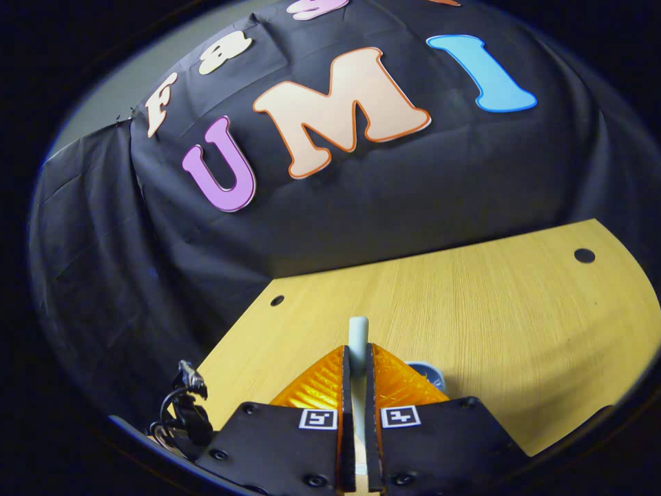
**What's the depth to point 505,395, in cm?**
It's about 15 cm away.

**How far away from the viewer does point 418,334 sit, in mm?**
Close to 339 mm.

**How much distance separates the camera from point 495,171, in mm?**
That's 363 mm.

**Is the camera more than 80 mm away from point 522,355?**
Yes

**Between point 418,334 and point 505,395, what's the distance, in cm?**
The distance is about 21 cm.

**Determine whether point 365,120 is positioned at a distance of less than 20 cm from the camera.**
No

